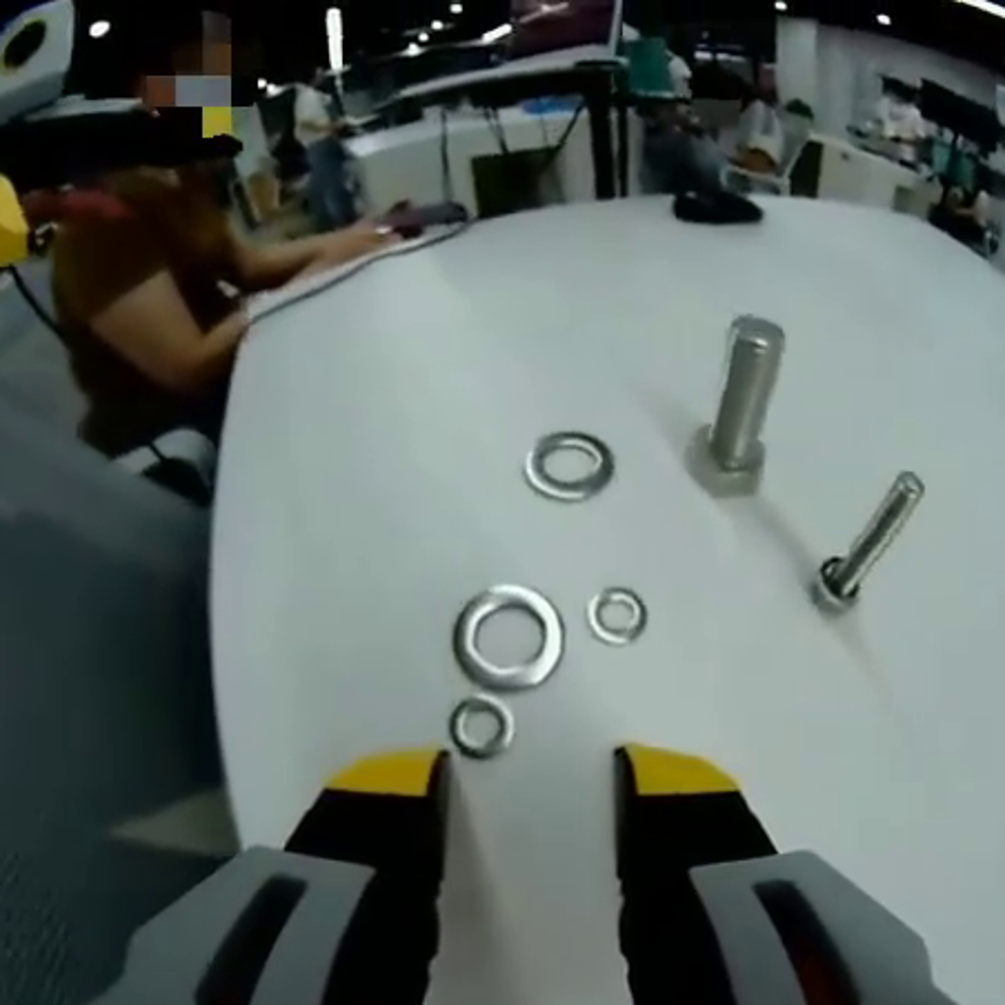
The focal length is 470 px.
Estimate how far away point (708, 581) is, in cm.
15.1
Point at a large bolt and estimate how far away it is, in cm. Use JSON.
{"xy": [743, 401], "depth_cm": 14.1}
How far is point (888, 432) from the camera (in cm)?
18.1
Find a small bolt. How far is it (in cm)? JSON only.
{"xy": [868, 541], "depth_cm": 11.3}
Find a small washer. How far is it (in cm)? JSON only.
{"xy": [619, 614], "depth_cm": 14.9}
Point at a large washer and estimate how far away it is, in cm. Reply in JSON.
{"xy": [568, 465], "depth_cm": 18.9}
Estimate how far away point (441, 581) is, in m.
0.17
